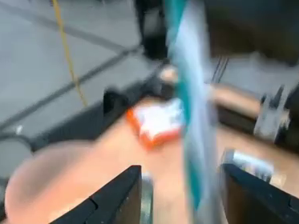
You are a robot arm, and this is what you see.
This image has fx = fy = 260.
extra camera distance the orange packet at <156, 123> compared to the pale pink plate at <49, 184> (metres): 0.135
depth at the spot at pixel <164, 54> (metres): 0.190
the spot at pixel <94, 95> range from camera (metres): 2.159
